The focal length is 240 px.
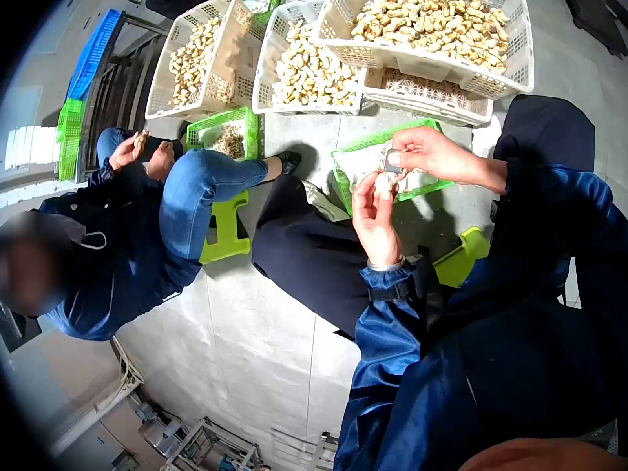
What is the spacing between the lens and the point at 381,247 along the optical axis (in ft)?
1.078

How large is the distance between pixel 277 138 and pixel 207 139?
352mm

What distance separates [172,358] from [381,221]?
184.8 centimetres

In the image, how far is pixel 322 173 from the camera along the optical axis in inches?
32.79

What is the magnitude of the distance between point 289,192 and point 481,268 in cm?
42.1

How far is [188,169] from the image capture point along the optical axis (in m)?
0.422

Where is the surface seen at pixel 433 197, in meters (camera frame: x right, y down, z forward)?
(0.394, -0.127, 0.723)

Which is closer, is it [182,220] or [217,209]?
[182,220]

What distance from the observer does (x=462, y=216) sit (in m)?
0.697

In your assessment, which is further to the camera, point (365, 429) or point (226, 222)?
point (226, 222)

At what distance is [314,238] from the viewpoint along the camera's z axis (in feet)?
1.211

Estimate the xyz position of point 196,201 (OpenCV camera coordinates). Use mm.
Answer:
(-243, -68, 453)

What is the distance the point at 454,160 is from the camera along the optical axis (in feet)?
0.800

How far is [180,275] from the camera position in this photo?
2.005ft

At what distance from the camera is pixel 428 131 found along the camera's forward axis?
10.37 inches

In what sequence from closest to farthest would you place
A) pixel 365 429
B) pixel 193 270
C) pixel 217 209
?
pixel 365 429 < pixel 193 270 < pixel 217 209

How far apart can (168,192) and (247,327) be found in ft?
2.753

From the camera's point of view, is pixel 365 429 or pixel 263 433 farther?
pixel 263 433

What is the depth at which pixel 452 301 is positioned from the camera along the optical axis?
0.350m

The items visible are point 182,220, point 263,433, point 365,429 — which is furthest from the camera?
point 263,433

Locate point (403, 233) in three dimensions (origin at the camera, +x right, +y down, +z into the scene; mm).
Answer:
(295, -7, 762)

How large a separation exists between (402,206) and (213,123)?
81.9 cm

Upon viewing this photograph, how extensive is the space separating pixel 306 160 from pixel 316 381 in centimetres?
101.8
